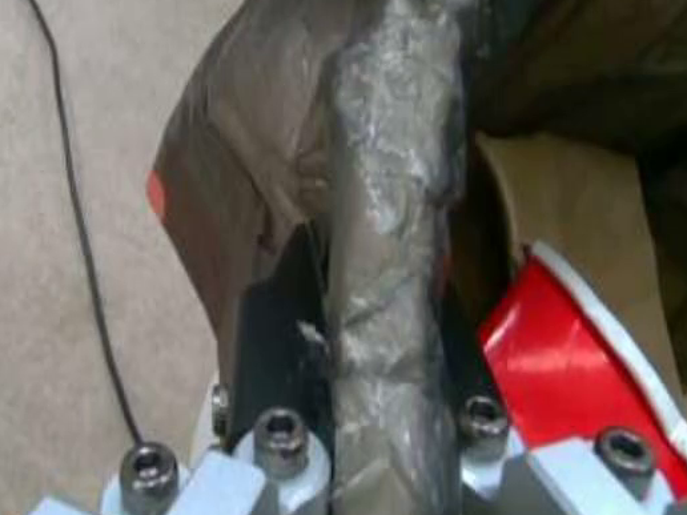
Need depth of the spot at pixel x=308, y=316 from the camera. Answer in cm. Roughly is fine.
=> 12 cm, roughly.
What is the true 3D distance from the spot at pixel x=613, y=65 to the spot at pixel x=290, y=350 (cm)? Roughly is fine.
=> approx 17 cm
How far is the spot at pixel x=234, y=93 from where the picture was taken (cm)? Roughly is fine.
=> Roughly 15 cm from the viewpoint.
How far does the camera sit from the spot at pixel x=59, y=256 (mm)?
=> It's roughly 559 mm from the lens.
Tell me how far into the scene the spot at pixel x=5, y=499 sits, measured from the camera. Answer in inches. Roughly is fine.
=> Looks like 18 in.
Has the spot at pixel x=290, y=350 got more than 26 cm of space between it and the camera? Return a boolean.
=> false
